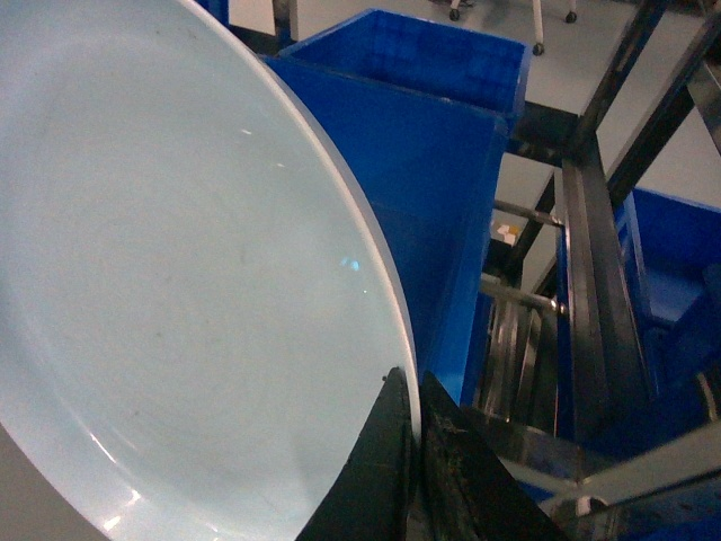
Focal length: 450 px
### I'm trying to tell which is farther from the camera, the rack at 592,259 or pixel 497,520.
The rack at 592,259, by depth.

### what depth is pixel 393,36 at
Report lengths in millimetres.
The camera is 924 mm from pixel 393,36.

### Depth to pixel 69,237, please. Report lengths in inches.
Approximately 5.3 in.

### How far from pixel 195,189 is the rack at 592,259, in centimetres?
Close to 63.8 cm.

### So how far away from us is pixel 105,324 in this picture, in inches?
Its depth is about 5.8 in.

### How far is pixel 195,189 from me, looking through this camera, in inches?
The depth is 4.3 in.

